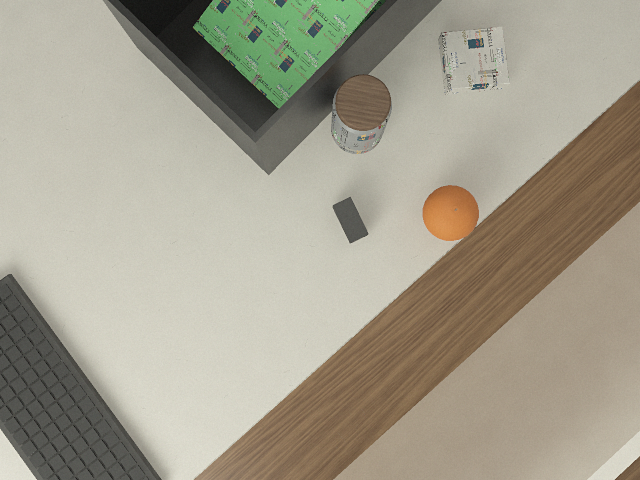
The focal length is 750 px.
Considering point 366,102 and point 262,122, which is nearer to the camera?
point 366,102

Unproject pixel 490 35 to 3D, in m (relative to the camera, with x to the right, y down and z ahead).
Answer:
(0.235, -0.282, 1.029)

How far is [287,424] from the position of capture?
178.5cm

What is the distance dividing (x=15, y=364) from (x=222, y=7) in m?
0.549

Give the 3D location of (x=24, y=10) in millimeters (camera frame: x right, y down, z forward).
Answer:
(-420, -326, 1060)

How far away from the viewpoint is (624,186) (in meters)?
1.830

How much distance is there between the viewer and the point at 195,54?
1053 mm

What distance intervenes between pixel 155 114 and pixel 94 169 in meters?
0.115

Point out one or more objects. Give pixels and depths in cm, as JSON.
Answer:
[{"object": "jar", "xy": [360, 113], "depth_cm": 89.6}, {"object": "block", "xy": [350, 220], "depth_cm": 101.0}]

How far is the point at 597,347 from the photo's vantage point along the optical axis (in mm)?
1165

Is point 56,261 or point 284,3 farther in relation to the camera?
point 56,261

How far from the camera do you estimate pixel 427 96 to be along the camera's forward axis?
3.451 ft

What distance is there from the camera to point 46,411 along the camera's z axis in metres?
1.004

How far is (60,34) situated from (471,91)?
1.923ft

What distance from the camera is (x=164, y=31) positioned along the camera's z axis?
1.055 m

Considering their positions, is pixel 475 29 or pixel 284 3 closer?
pixel 284 3

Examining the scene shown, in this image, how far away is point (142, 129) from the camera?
3.436 ft

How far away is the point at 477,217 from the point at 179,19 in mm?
500
